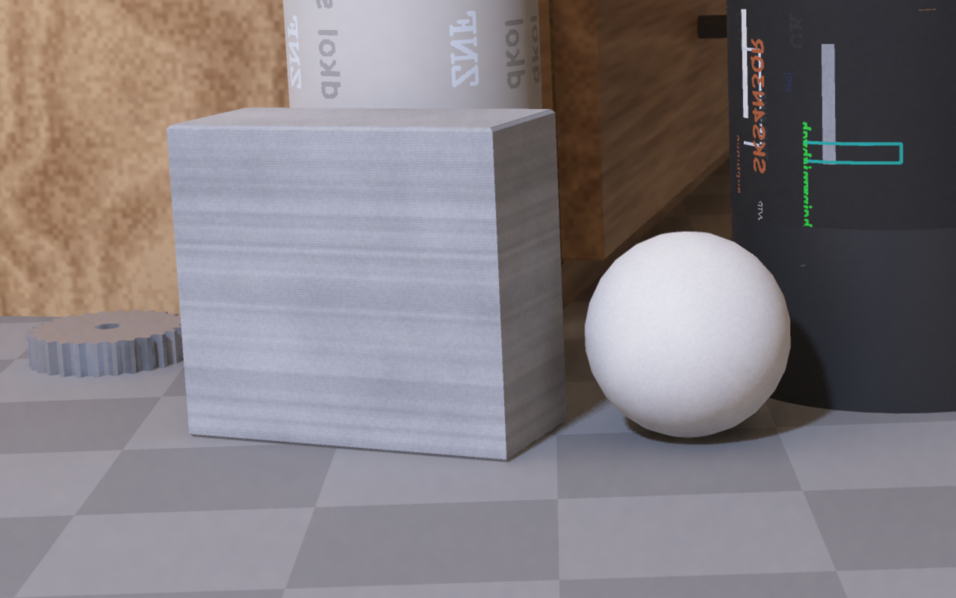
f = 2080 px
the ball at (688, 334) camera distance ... 41 centimeters.
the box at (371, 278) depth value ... 43 centimeters.
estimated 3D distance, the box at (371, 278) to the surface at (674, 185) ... 25 centimeters.
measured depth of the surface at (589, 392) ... 48 centimeters.
